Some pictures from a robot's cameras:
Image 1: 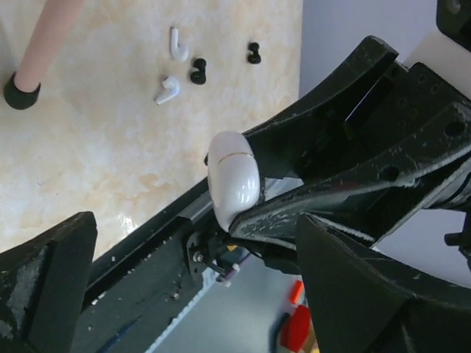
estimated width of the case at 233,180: 25 mm
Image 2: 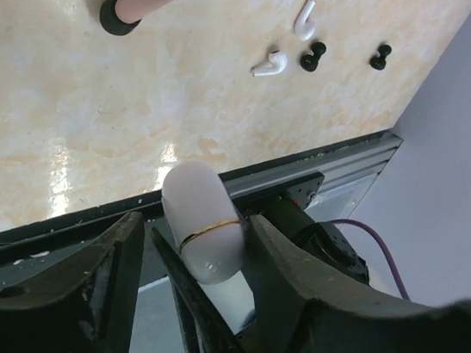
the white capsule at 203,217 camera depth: 132 mm
